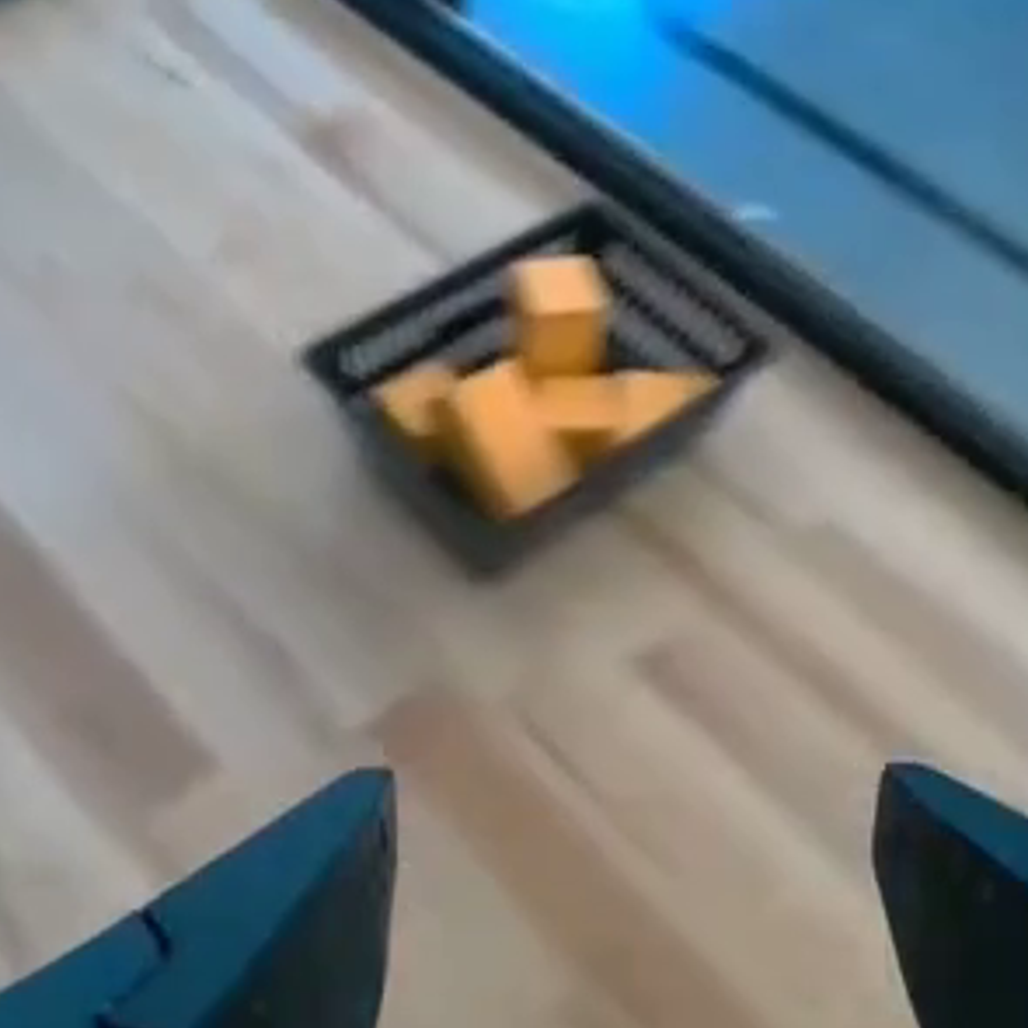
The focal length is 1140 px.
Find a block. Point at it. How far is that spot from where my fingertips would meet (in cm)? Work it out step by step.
Where the fingertips would meet: at (657, 811), depth ≈ 10.9 cm
Block: at (559, 290), depth ≈ 44.3 cm
Ahead = object depth - fingertip depth = 44.3 - 10.9 = 33.4 cm
Right of the fingertips ≈ -0.6 cm
Down from the fingertips ≈ -14.7 cm
Total distance = √(ahead² + right² + down²) = √(33.4² + (-0.6)² + (-14.7)²) = 36.5 cm
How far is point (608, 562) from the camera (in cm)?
45.5
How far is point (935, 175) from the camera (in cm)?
210.5
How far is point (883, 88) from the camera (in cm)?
224.1
